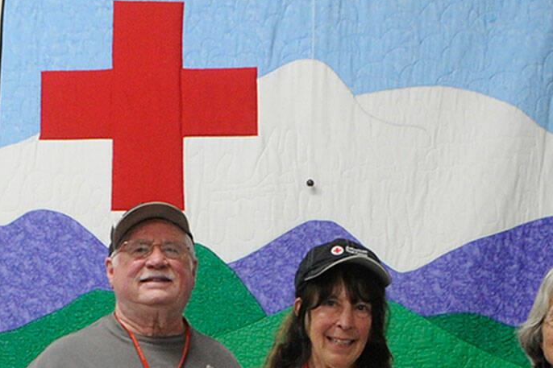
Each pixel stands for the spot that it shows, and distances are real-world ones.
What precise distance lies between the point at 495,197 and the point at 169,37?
1.15m

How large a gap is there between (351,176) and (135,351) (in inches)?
60.4

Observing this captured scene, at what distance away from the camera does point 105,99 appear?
3.69 metres

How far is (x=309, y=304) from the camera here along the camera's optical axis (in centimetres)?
200

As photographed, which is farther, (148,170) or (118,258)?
(148,170)

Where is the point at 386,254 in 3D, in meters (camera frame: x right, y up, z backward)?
(0.34, -0.22, -3.54)

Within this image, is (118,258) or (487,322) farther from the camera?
(487,322)

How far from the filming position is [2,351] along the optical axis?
354cm

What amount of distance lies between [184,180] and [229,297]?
40 centimetres

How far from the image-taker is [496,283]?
349cm

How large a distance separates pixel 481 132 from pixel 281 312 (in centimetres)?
84

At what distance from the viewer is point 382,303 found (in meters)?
2.02

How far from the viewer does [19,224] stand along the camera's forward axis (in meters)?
3.63

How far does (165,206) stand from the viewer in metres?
2.30

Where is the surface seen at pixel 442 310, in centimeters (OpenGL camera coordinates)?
(50, -38, -348)

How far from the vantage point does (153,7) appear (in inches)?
148

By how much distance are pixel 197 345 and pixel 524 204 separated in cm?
160

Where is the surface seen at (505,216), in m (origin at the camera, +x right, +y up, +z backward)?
(0.70, -0.10, -3.54)

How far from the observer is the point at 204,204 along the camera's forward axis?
361 cm

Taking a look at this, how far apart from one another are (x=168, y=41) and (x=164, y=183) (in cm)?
47
